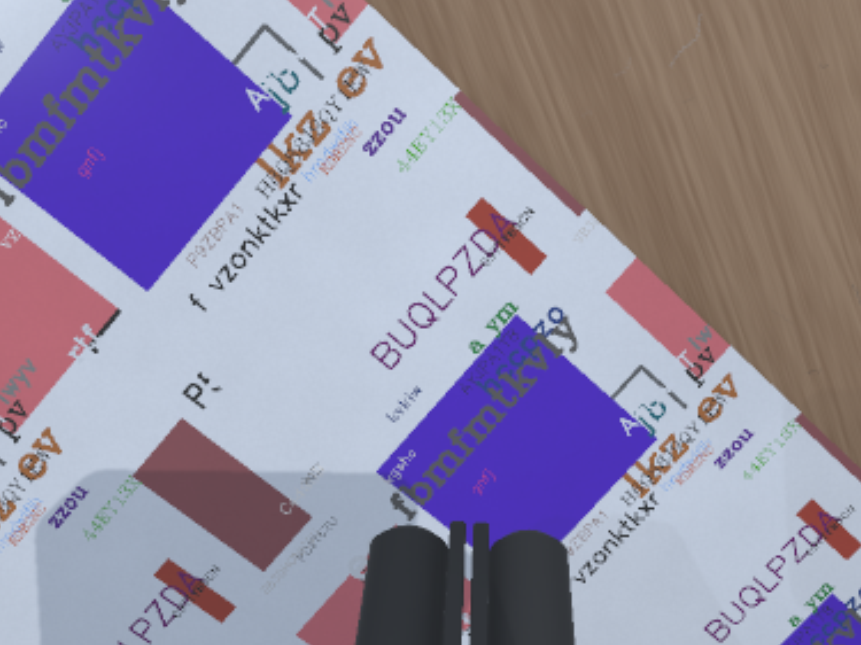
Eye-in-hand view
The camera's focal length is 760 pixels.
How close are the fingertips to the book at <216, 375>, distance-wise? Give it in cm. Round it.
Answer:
about 6cm
